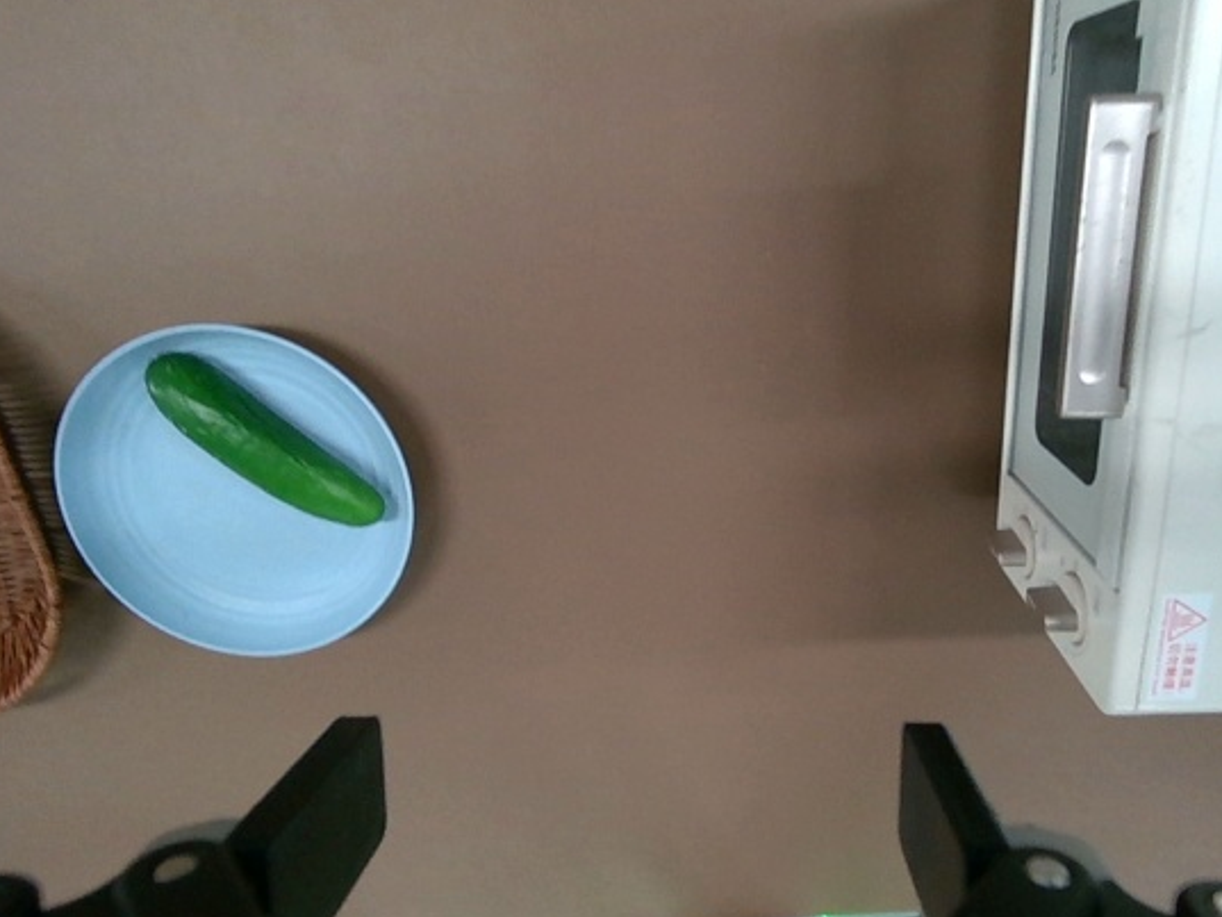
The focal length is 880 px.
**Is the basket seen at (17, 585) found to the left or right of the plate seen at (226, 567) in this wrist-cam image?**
Left

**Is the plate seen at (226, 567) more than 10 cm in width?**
Yes

